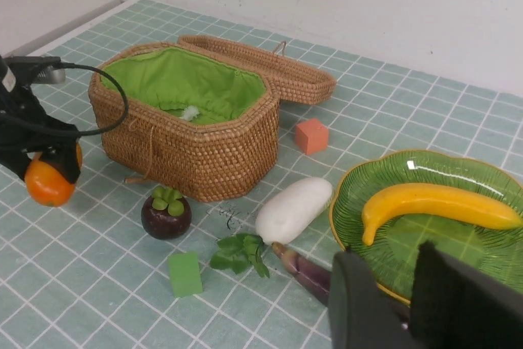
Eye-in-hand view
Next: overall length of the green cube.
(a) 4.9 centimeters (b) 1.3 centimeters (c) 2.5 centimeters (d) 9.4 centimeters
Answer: a
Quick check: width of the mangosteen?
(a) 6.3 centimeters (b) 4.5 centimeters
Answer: a
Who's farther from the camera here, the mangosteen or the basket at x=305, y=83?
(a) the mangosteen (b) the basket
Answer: b
